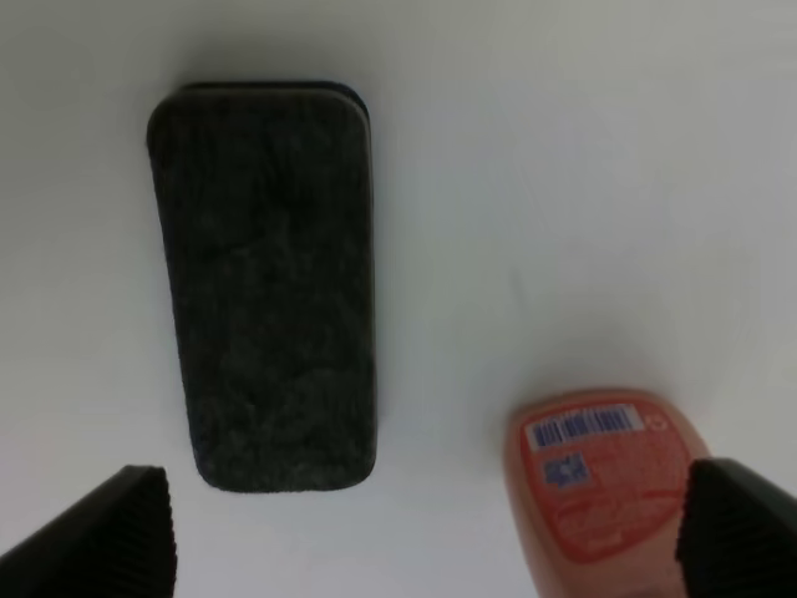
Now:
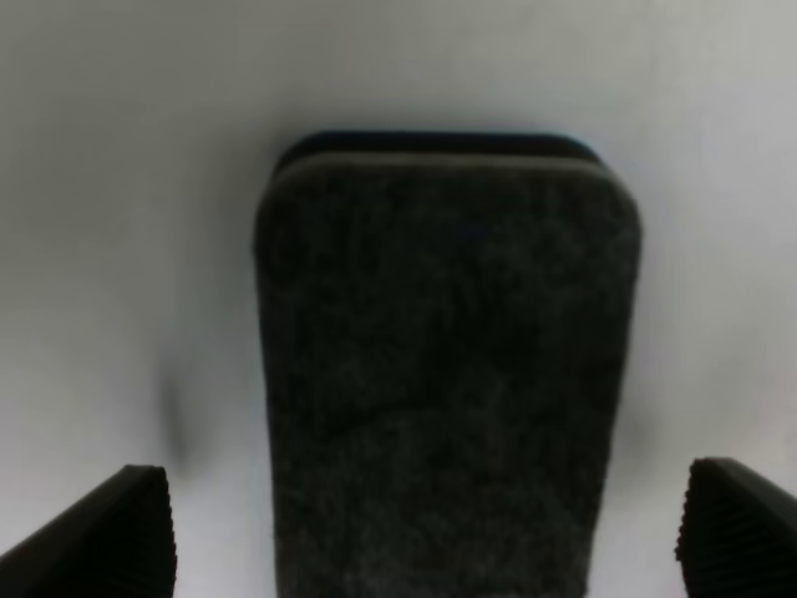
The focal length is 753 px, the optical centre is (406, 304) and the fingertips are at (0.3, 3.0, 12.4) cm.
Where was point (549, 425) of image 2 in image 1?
[332, 251]
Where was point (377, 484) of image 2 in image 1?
[235, 294]
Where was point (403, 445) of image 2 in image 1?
[248, 268]
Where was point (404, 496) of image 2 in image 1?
[252, 302]
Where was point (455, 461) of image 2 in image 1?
[279, 277]
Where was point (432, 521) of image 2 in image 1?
[271, 318]
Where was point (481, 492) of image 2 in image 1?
[297, 297]
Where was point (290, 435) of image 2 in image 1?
[178, 259]
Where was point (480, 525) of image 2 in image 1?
[299, 321]
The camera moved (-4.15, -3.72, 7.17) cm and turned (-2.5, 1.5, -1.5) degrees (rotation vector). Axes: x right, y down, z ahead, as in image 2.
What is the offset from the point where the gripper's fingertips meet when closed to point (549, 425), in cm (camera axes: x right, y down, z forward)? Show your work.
Same point in image 1: (332, 251)
Lens distortion: small
Without the rotation = (332, 251) rotated by (2.5, -1.5, 1.5) degrees = (314, 215)
Disparity in x = 314 − 549 = -235 px
Pixels from centre = 314 − 406 = -92 px
Depth = (focal length × move right − pixels from centre × move ahead) / disparity = (753 × (-4.15) − (-92) × 7.17) / (-235) = (-3124.95 − (-659.64)) / (-235) = -2465.31 / (-235) = 10.5 cm
Right of the camera = (x − centre x) × depth / focal length = (549 − 406) × 10.5 / 753 = 2.0 cm
Down from the camera = (y − centre y) × depth / focal length = (425 − 304) × 10.5 / 753 = 1.7 cm
From the fingertips = (right, down, depth) − fingertips = (2.0, 1.7, 10.5) − (0.3, 3.0, 12.4) = (1.7, -1.3, -1.9) cm
Is that point where the fingertips would close? no
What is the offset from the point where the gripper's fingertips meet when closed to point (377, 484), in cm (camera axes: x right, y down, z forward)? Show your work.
Same point in image 1: (235, 294)
Lens distortion: small
Without the rotation = (235, 294) rotated by (2.5, -1.5, 1.5) degrees = (215, 256)
Disparity in y = 256 − 484 = -228 px
Pixels from centre = 256 − 304 = -48 px
Depth = (focal length × move down − pixels from centre × move ahead) / disparity = (753 × (-3.72) − (-48) × 7.17) / (-228) = (-2801.16 − (-344.16)) / (-228) = -2457 / (-228) = 10.8 cm
Right of the camera = (x − centre x) × depth / focal length = (377 − 406) × 10.8 / 753 = -0.4 cm
Down from the camera = (y − centre y) × depth / focal length = (484 − 304) × 10.8 / 753 = 2.6 cm
From the fingertips = (right, down, depth) − fingertips = (-0.4, 2.6, 10.8) − (0.3, 3.0, 12.4) = (-0.7, -0.4, -1.6) cm
Is that point where the fingertips would close? maybe
